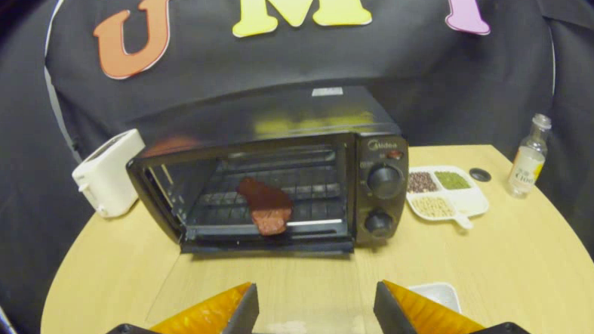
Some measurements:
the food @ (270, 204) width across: 6 cm
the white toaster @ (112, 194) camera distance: 41 cm
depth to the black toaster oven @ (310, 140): 23 cm
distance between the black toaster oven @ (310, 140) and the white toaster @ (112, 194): 52 cm
